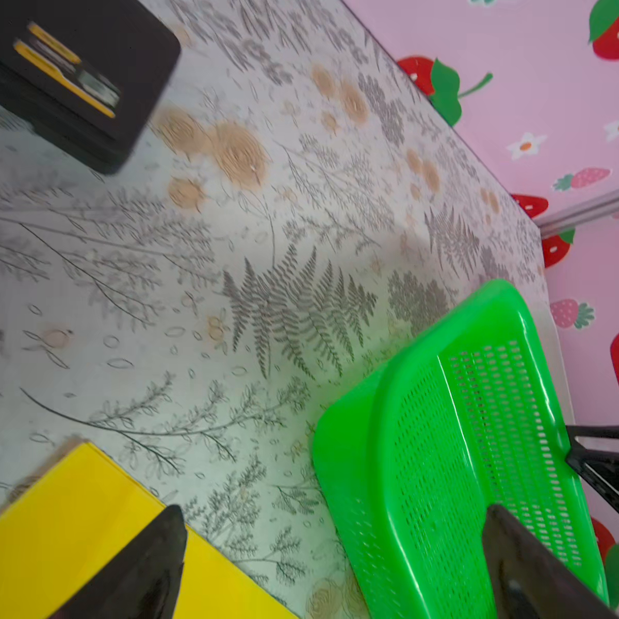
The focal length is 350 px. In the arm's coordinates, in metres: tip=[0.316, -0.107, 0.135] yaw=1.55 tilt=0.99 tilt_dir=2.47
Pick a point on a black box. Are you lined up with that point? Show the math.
Black box: at (43, 71)
Where the gripper would land, going straight down: (169, 478)
Offset right in the image ≈ -0.082 m
Offset up in the image ≈ 0.165 m
Image right, in the arm's axes = (cos(yaw), sin(yaw)) = (cos(1.55), sin(1.55)) = (0.021, 1.000)
Image up, in the arm's axes = (-sin(yaw), cos(yaw)) = (-1.000, 0.021)
Move = offset right × image right + offset up × image up = -0.082 × (0.021, 1.000) + 0.165 × (-1.000, 0.021) = (-0.167, -0.079) m
Target = tip + move = (0.316, -0.107) + (-0.167, -0.079) = (0.149, -0.186) m
Distance to move = √((-0.167)² + (-0.079)²) = 0.185 m
Lined up (within 0.02 m)? 0.185 ≥ 0.02, so no
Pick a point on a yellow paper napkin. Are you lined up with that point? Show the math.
Yellow paper napkin: at (59, 537)
Where the gripper would land, going straight down: (169, 478)
Offset right in the image ≈ -0.045 m
Offset up in the image ≈ -0.018 m
Image right, in the arm's axes = (cos(yaw), sin(yaw)) = (cos(1.55), sin(1.55)) = (0.021, 1.000)
Image up, in the arm's axes = (-sin(yaw), cos(yaw)) = (-1.000, 0.021)
Move = offset right × image right + offset up × image up = -0.045 × (0.021, 1.000) + (-0.018) × (-1.000, 0.021) = (0.017, -0.045) m
Target = tip + move = (0.316, -0.107) + (0.017, -0.045) = (0.333, -0.152) m
Distance to move = √(0.017² + (-0.045)²) = 0.048 m
Lined up (within 0.02 m)? 0.048 ≥ 0.02, so no
